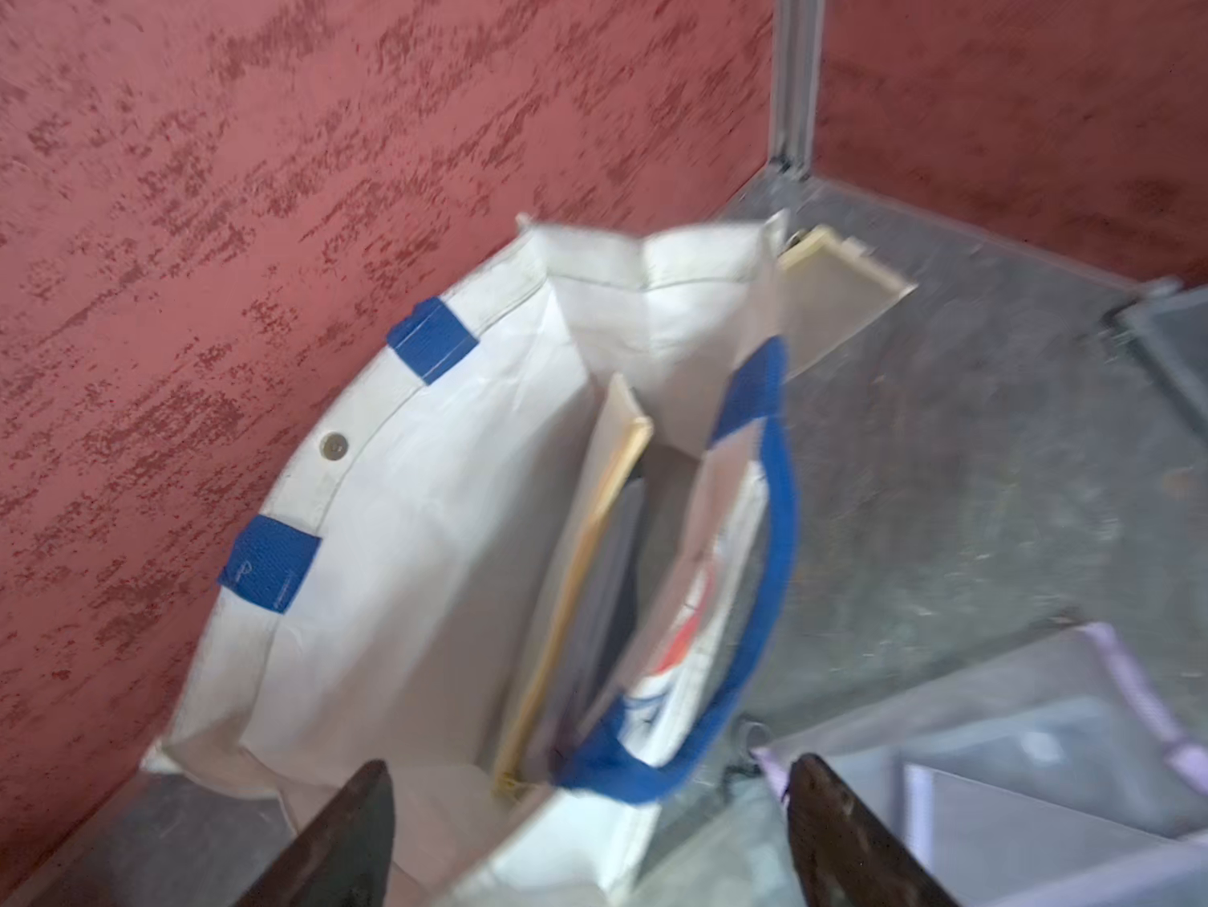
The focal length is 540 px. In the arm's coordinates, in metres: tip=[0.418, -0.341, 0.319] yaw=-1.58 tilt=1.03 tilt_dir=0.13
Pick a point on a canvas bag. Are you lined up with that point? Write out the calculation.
Canvas bag: at (381, 579)
Where the gripper would land if lowered vertically: (703, 817)
Gap right in the image ≈ -0.167 m
Gap up in the image ≈ 0.112 m
Image right, in the arm's axes = (cos(yaw), sin(yaw)) = (cos(-1.58), sin(-1.58)) = (-0.009, -1.000)
Image up, in the arm's axes = (-sin(yaw), cos(yaw)) = (1.000, -0.009)
Move = gap right × image right + gap up × image up = -0.167 × (-0.009, -1.000) + 0.112 × (1.000, -0.009) = (0.114, 0.166) m
Target = tip + move = (0.418, -0.341) + (0.114, 0.166) = (0.532, -0.175) m
Distance to move = √(0.114² + 0.166²) = 0.201 m
Lined up (within 0.02 m)? 0.201 ≥ 0.02, so no
